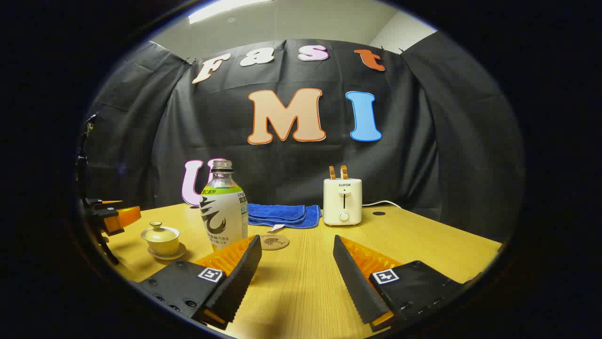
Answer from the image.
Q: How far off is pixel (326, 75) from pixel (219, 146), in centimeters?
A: About 72.4 cm.
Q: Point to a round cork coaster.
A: (274, 242)
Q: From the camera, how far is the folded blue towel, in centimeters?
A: 57.3 cm or so.
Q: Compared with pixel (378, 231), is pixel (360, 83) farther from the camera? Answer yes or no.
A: Yes
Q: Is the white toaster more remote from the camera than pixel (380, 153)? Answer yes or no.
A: No
